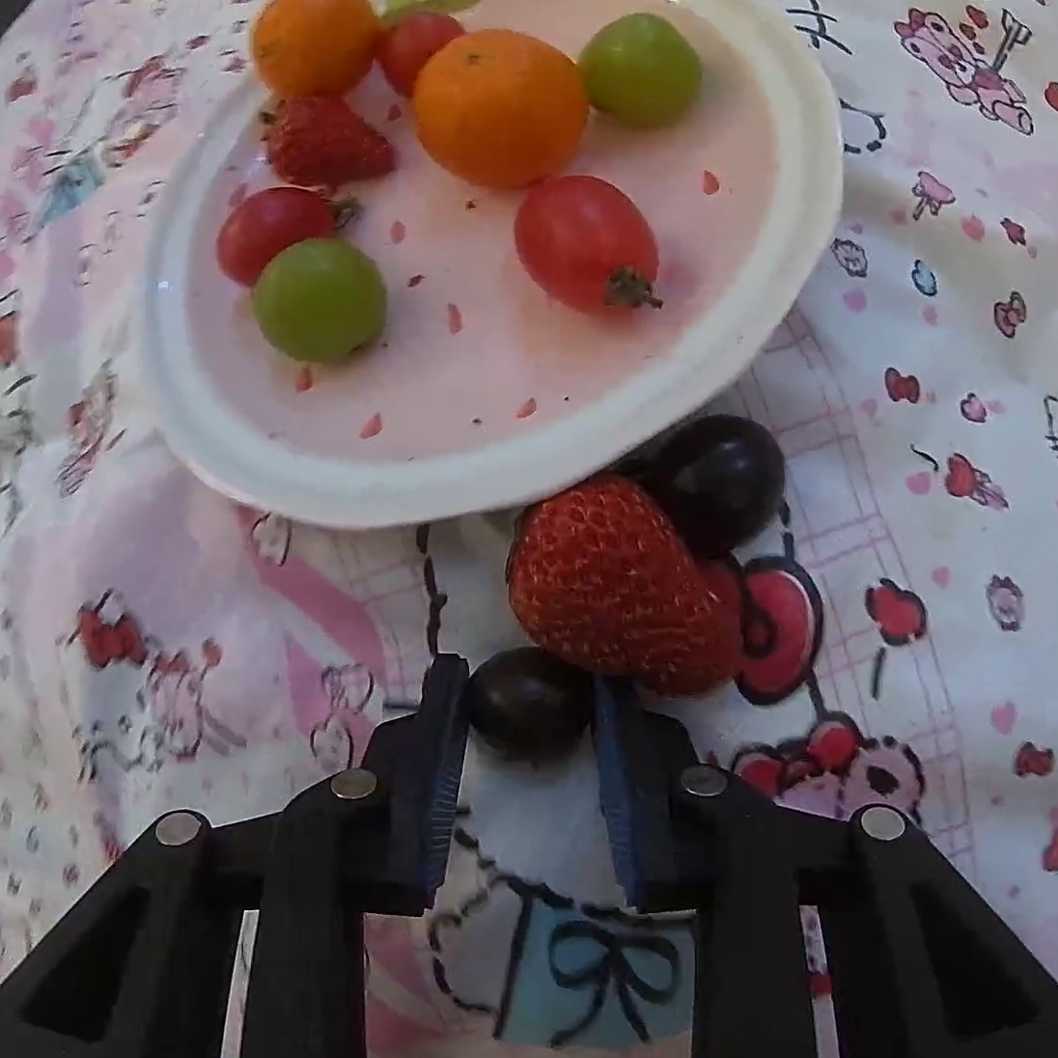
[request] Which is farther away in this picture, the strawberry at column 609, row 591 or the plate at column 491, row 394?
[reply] The plate.
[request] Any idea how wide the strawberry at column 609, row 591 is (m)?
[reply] Approximately 0.029 m.
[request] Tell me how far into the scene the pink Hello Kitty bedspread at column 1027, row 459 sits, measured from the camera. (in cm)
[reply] Approximately 9.2 cm.
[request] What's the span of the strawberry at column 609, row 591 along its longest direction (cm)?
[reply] Approximately 4.2 cm.
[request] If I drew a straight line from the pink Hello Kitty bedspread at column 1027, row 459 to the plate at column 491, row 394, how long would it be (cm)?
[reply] Approximately 12.1 cm.
